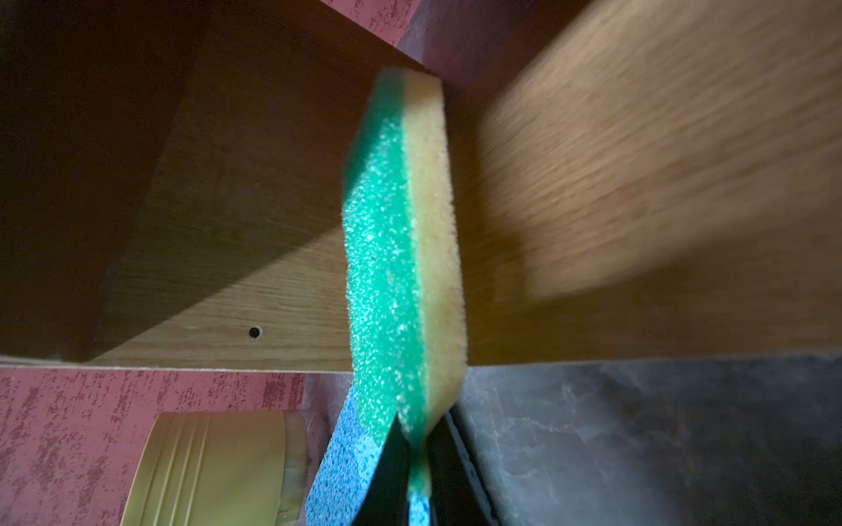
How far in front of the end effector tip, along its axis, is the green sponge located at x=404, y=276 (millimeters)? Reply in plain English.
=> Measured along the approach axis, the fingertips are short of the green sponge located at x=404, y=276 by 14 millimeters.
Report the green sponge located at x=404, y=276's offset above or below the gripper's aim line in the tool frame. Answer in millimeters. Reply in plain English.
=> The up/down offset of the green sponge located at x=404, y=276 from the tool axis, in the gripper's frame, is 43 millimeters up.
